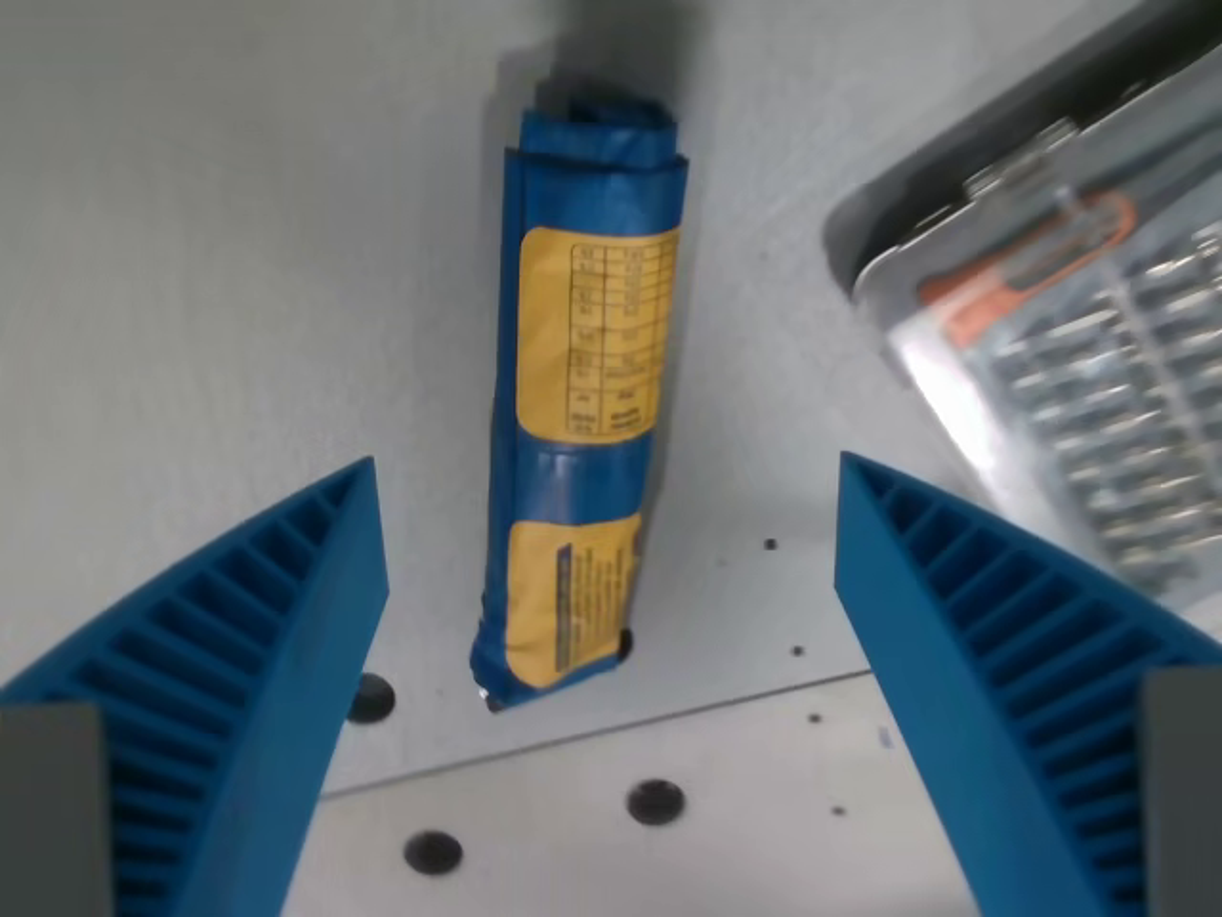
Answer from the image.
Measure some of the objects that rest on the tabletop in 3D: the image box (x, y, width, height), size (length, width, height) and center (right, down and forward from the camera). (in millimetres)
blue rolled pouch: [472, 101, 215, 606]; [146, 37, 32]; [-9, -10, 275] mm

